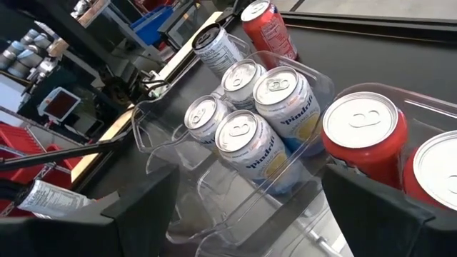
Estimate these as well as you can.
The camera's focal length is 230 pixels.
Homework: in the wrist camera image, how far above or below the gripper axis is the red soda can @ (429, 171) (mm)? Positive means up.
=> -19
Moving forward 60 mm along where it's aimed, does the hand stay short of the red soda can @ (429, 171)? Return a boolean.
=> False
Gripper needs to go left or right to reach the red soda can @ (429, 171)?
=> right
